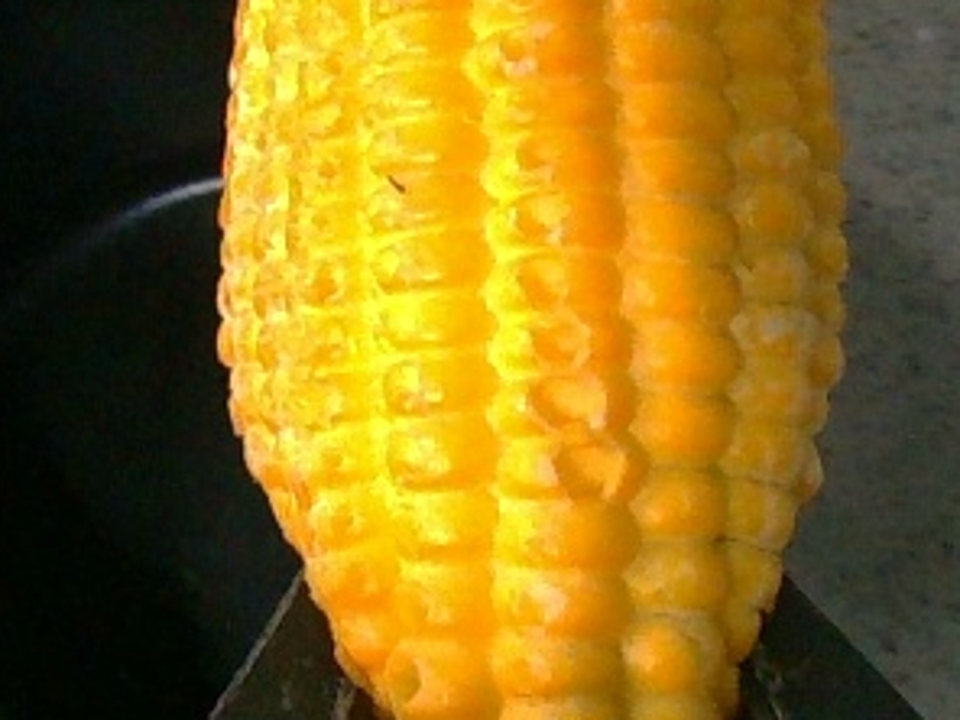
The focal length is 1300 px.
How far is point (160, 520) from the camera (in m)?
0.286
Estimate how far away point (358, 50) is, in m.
0.084
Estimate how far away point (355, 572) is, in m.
0.077
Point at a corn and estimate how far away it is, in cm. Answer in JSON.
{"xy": [536, 205], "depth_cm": 7.8}
